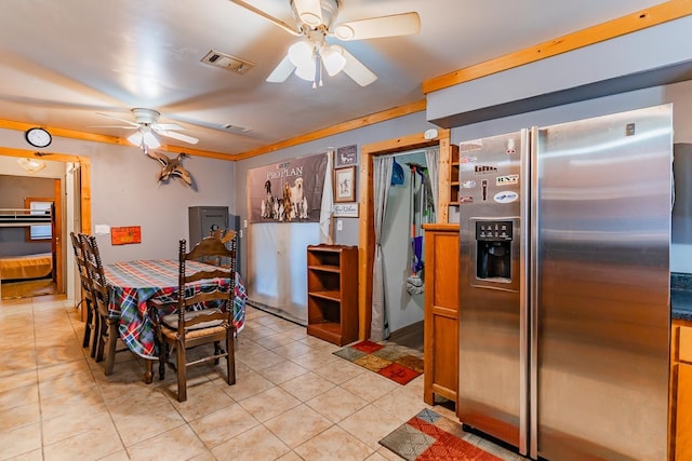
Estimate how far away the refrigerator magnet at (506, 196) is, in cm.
187.4
